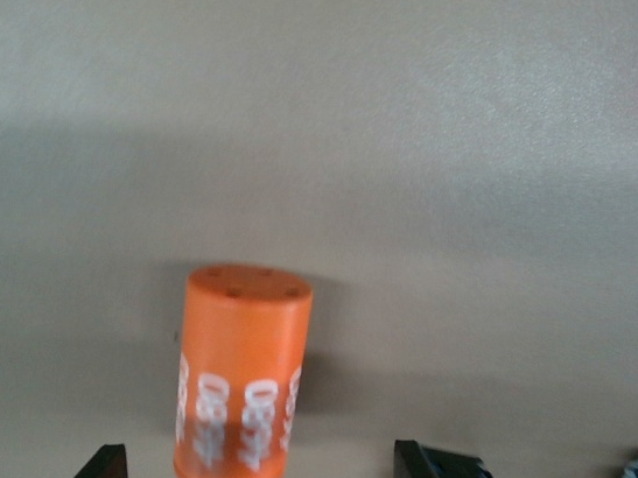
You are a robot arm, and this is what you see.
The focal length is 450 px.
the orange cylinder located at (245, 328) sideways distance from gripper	5 mm left
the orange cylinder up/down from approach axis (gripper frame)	48 mm up
